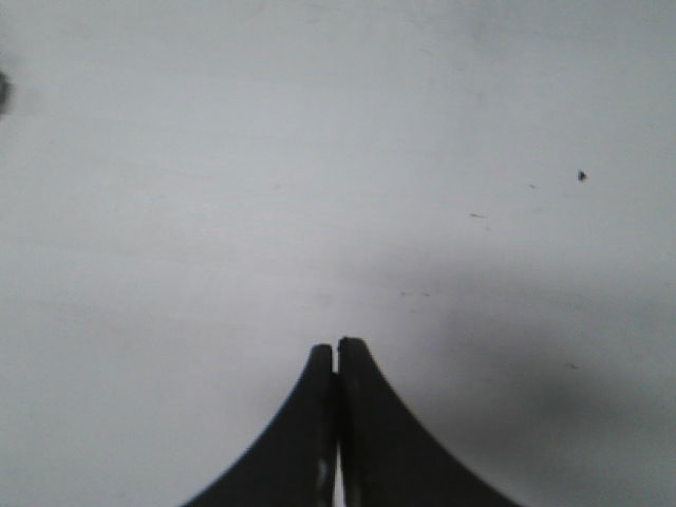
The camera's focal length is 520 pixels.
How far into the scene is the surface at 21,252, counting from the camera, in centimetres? That's 28.8 centimetres.
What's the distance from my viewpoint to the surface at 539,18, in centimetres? Around 27.9 centimetres.
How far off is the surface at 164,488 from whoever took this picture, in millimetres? Its depth is about 281 millimetres.
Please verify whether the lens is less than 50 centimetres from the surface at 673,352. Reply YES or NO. YES
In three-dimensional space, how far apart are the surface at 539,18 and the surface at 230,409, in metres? roughly 0.265 metres
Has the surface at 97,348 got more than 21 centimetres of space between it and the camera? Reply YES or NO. YES
